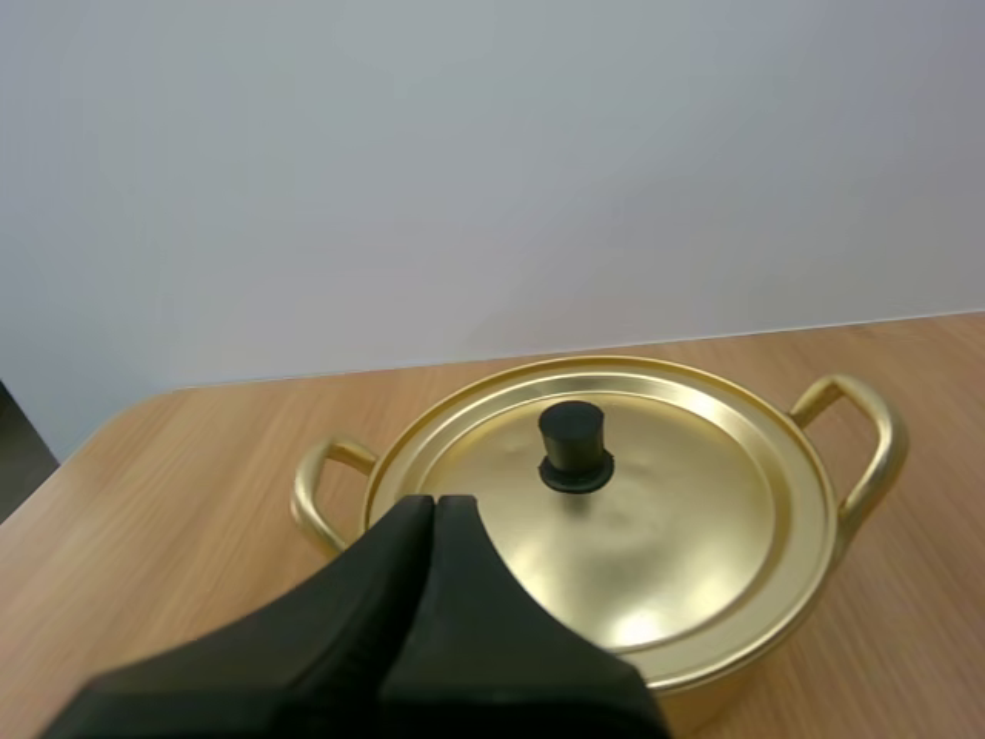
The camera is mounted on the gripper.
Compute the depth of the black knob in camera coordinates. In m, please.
0.207 meters
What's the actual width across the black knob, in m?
0.021 meters
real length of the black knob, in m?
0.033 meters
